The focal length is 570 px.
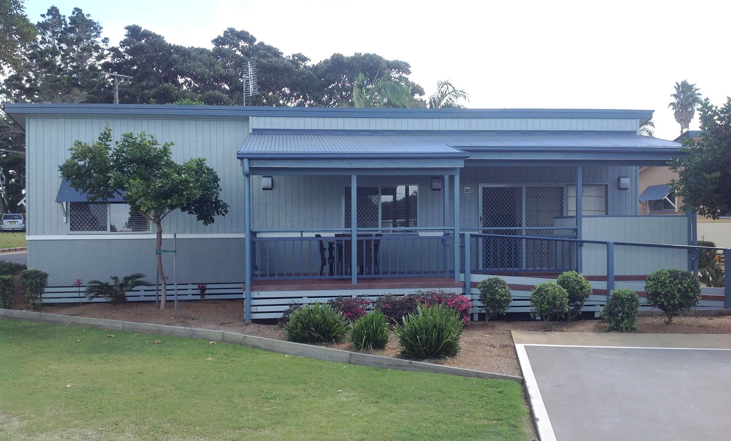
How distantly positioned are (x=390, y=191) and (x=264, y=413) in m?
6.95

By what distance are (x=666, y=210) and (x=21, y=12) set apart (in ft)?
73.8

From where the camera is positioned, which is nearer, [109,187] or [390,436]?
[390,436]

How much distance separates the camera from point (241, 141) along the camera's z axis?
37.7 ft

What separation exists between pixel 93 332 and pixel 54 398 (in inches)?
129

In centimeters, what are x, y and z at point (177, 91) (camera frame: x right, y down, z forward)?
(-1050, -722, 3186)

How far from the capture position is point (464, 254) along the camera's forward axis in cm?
962

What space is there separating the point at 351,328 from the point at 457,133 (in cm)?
592

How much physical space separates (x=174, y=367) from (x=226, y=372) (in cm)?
72

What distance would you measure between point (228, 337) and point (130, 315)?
106 inches

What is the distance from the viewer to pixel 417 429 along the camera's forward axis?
482 cm

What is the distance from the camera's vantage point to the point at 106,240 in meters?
11.2

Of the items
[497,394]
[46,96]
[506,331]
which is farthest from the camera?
[46,96]

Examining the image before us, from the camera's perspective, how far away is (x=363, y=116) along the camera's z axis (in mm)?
11906

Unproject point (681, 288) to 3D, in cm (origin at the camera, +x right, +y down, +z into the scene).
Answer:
(465, 101, 837)

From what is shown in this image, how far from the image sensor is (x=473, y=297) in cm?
962

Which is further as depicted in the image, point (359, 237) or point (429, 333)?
point (359, 237)

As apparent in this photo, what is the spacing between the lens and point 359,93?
63.7ft

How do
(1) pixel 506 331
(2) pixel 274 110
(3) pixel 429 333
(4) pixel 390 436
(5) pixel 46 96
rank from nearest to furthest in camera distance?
(4) pixel 390 436 → (3) pixel 429 333 → (1) pixel 506 331 → (2) pixel 274 110 → (5) pixel 46 96

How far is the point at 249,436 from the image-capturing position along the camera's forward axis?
15.5 ft

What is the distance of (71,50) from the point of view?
1438 inches

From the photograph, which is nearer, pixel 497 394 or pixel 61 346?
pixel 497 394

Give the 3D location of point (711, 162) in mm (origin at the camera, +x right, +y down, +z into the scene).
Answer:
(5040, -852, 8297)
